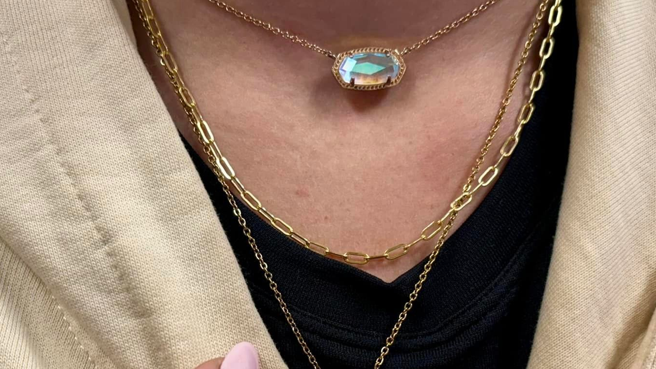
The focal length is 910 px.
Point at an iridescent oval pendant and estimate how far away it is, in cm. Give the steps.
Location: (369, 69)
Edges: (333, 70), (404, 68)
Apparent size = √((404 - 333)² + (70 - 68)²) = 71 px
Real size ≈ 1.6 cm
Distance = focal length · real size / apparent size = 910 · 1.6 / 71 = 20.5 cm
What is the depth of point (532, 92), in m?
0.217
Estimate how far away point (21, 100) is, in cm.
18.2
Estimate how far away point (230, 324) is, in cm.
18.3
